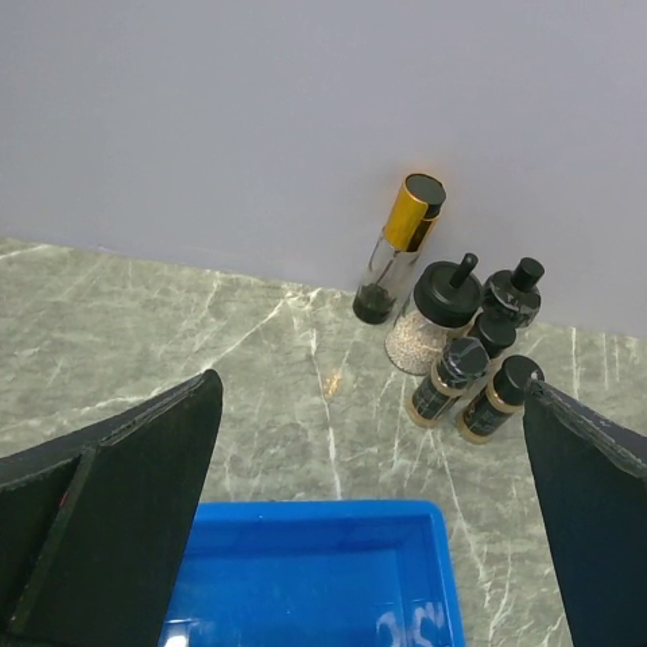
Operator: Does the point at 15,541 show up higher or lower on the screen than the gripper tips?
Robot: Lower.
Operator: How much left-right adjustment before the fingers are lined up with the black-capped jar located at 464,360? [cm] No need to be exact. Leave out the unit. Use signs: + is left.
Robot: -6
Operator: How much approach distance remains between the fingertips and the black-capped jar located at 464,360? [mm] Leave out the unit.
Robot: 179
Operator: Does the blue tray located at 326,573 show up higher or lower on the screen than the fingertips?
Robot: Lower.
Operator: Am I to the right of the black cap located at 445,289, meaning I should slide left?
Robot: Nope.
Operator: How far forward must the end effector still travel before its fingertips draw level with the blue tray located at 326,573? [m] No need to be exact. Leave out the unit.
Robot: 0.03
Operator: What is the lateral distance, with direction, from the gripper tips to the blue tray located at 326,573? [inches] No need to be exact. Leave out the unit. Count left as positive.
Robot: 2
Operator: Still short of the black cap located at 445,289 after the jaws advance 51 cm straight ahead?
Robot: Nope.
